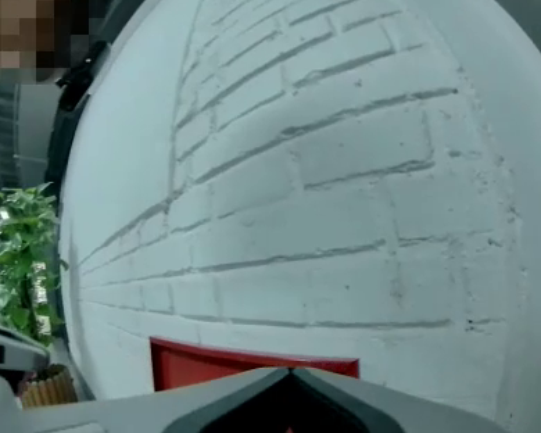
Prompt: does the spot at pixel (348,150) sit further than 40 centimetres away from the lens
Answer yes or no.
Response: No

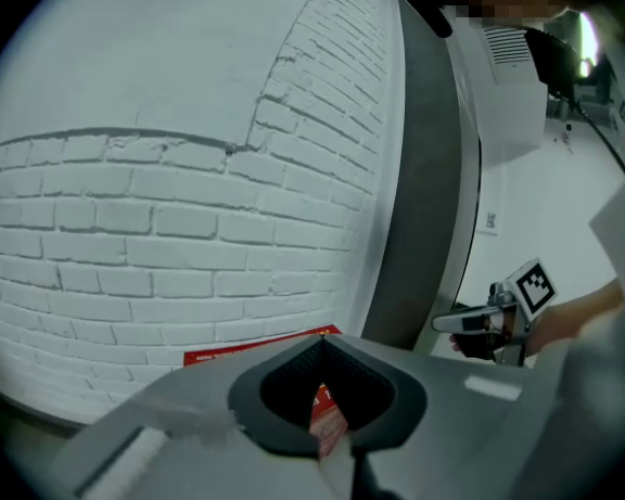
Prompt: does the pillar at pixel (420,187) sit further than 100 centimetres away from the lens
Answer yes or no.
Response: No

